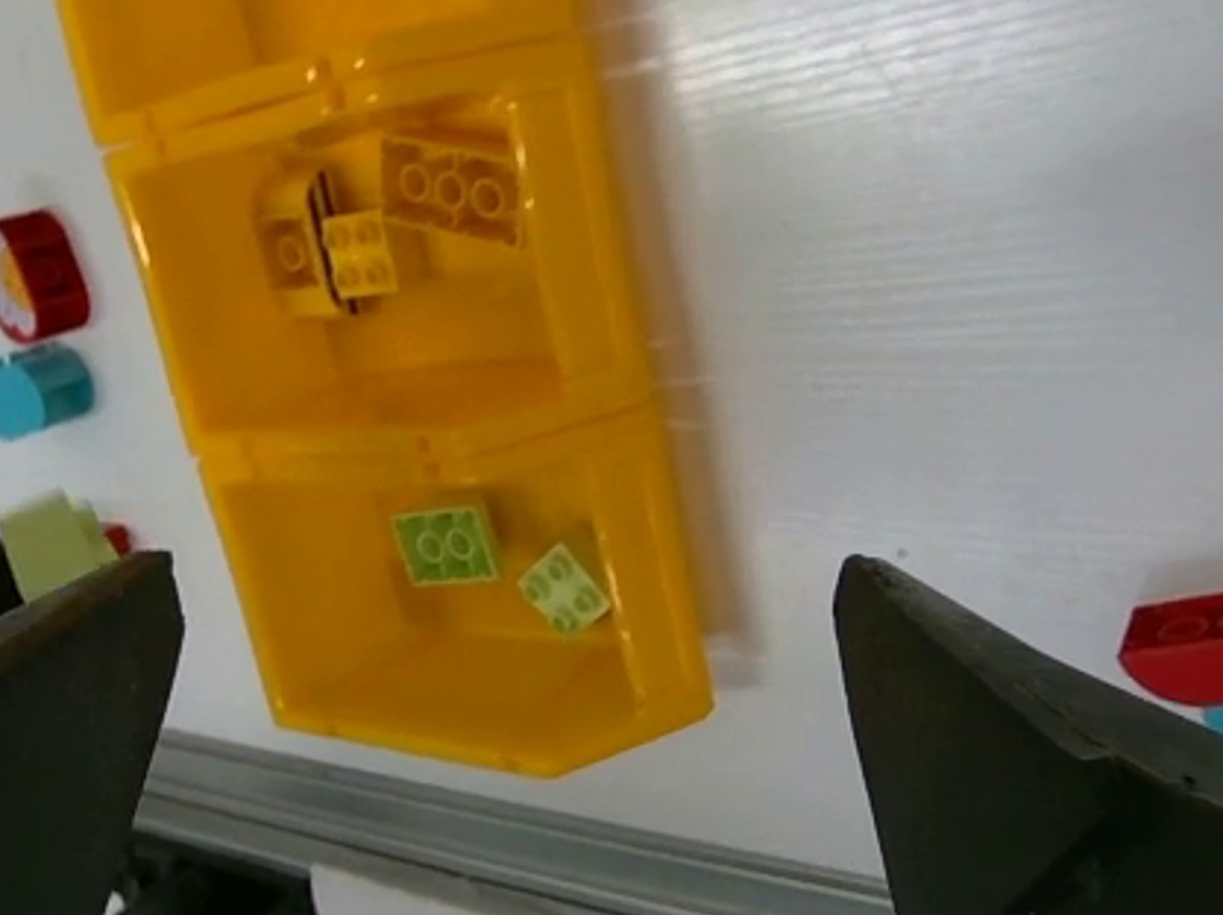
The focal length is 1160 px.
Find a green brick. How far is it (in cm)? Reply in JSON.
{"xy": [447, 546], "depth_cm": 46.8}
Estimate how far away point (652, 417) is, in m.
0.39
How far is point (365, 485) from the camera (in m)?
0.40
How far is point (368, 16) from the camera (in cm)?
42.5
